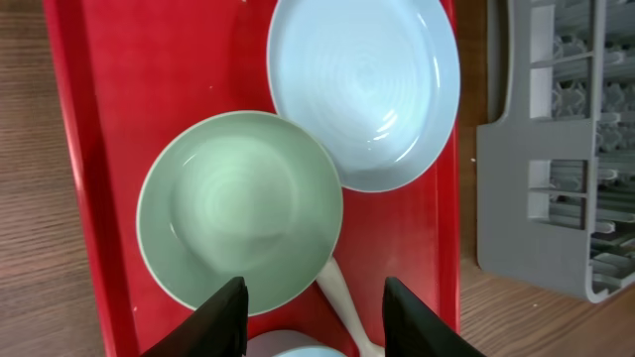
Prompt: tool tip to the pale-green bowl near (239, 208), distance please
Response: 14.2cm.

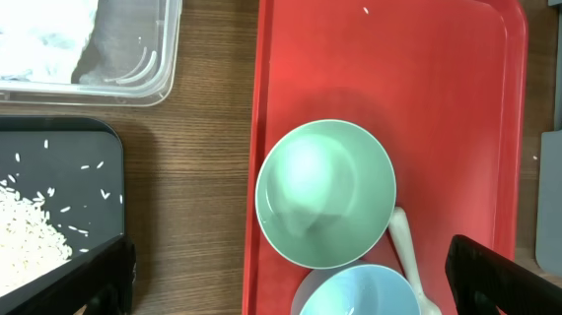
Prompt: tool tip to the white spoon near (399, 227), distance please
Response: 24.8cm.

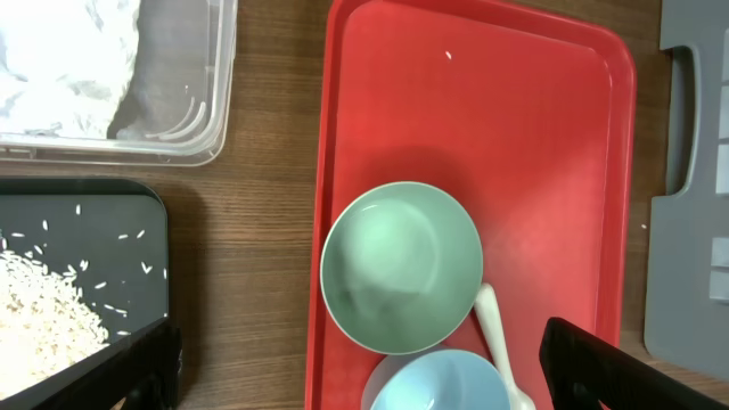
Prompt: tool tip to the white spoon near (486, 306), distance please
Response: 24.7cm.

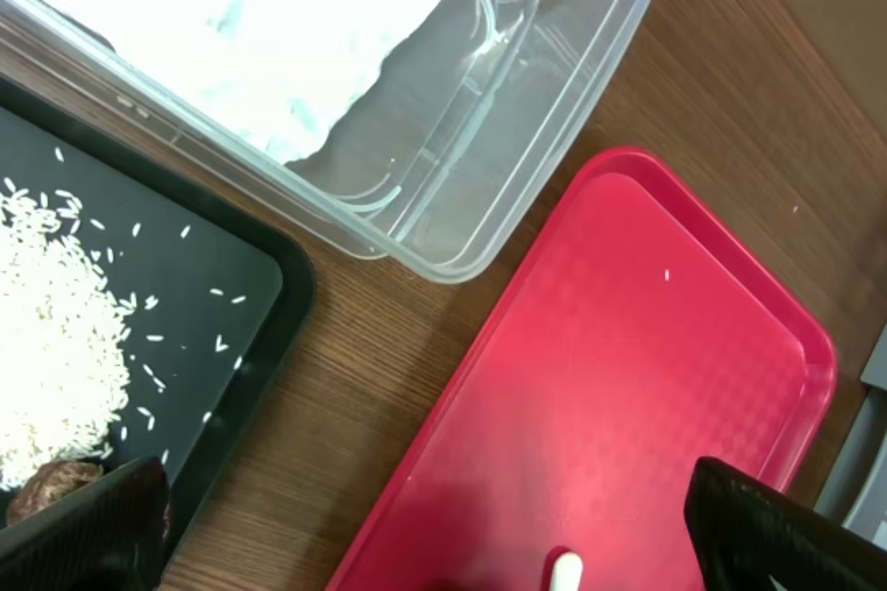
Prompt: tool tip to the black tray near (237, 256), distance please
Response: 19.6cm.

